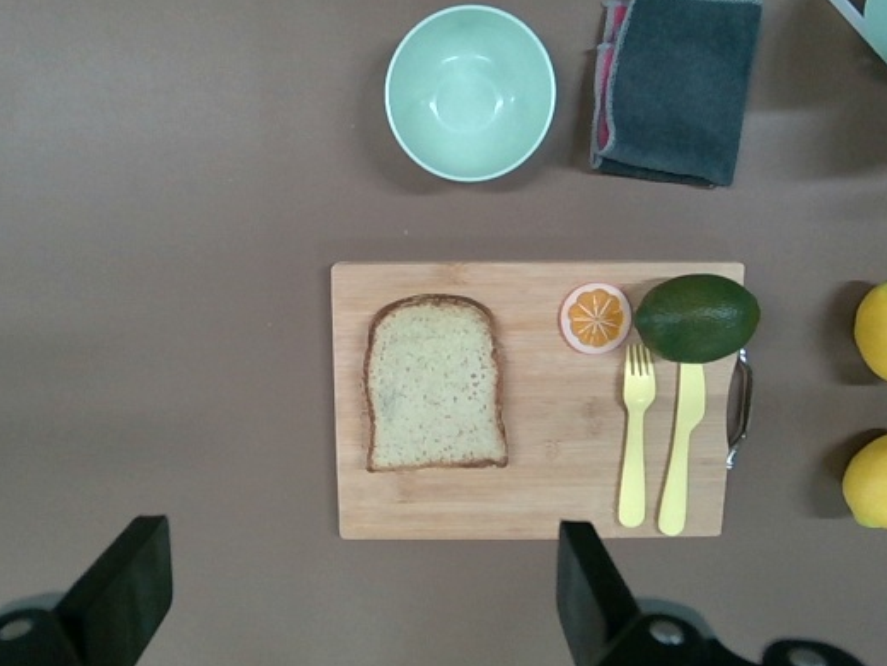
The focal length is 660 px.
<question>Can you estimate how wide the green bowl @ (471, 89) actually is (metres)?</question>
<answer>Approximately 0.119m.</answer>
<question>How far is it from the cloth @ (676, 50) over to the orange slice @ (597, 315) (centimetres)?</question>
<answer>Best guess: 20.9cm.</answer>
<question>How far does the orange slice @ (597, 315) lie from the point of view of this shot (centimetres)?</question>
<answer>The camera is 52.7cm from the orange slice @ (597, 315).</answer>
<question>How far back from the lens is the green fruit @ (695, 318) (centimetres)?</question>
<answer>The green fruit @ (695, 318) sits about 47.1cm away.</answer>
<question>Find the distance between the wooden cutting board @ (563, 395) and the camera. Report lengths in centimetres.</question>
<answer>The wooden cutting board @ (563, 395) sits about 54.4cm away.</answer>
